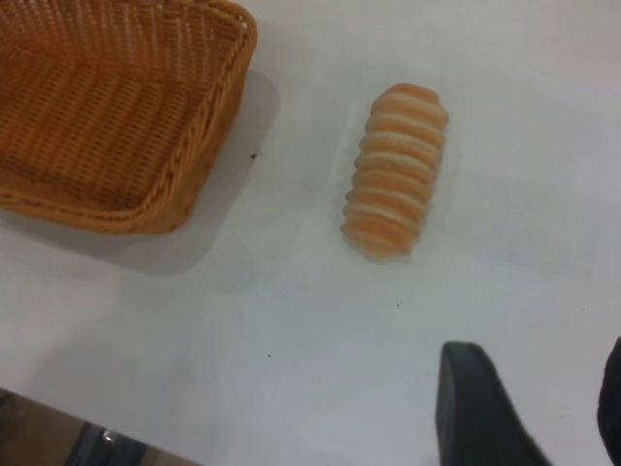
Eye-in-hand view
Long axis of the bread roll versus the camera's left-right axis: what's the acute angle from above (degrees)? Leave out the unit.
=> 74
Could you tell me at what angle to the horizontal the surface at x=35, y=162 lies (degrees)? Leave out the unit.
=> 2
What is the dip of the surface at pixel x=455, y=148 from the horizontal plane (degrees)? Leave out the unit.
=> 0
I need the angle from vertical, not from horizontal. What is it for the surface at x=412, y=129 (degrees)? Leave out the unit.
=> 78
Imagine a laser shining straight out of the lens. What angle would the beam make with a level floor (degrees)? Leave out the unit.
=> 66
